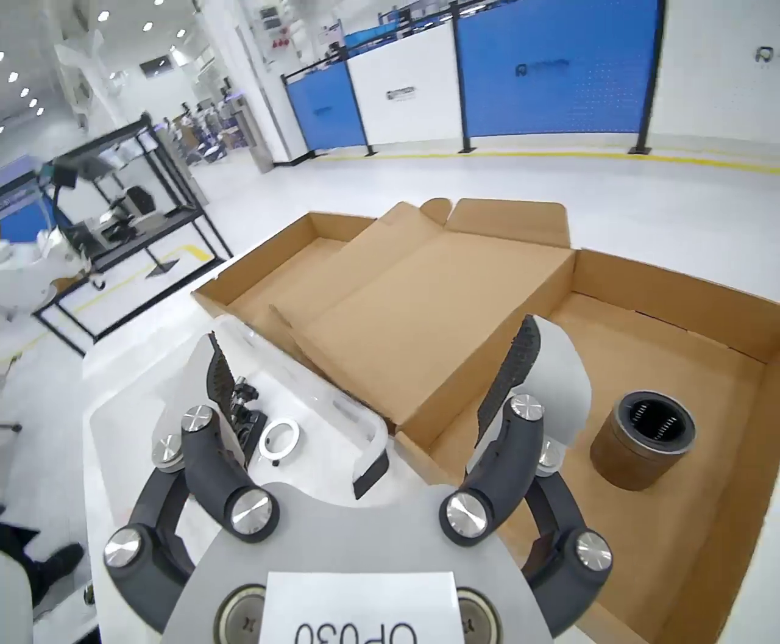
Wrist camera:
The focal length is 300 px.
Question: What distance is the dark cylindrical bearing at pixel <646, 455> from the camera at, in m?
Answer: 0.184

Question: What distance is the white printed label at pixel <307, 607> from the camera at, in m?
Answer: 0.047

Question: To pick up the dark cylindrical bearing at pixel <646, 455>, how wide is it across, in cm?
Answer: 5.1

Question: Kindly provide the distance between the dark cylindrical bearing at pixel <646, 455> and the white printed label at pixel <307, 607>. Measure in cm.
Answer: 24.4

